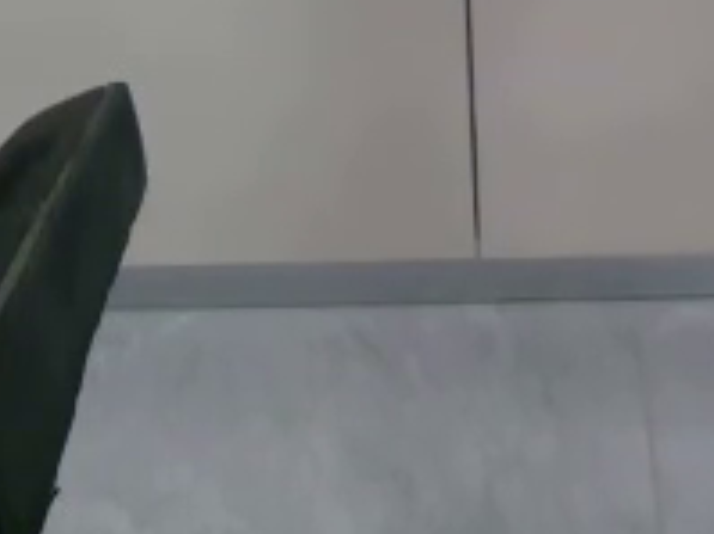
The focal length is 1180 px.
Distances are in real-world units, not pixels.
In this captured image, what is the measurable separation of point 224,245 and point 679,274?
369mm

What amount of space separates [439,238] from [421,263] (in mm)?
81

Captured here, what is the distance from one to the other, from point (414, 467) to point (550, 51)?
348mm

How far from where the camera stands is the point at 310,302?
39.26 inches

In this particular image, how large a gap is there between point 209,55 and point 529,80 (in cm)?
20.4

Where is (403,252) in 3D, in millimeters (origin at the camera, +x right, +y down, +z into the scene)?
(37, -12, 879)

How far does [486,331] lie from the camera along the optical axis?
97.1 centimetres

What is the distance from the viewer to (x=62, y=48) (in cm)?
75.0

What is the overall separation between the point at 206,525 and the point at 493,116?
1.215 ft

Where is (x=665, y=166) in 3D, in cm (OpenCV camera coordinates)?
(21.6, -7.0, 79.2)

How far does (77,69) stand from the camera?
0.77 m

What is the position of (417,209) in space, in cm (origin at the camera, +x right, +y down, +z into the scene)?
(4.6, -4.3, 84.2)

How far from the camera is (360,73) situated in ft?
2.45

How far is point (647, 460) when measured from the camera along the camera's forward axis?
2.881ft

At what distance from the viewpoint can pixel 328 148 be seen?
2.635ft

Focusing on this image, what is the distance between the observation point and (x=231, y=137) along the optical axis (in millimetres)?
800

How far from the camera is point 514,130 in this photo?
0.78m
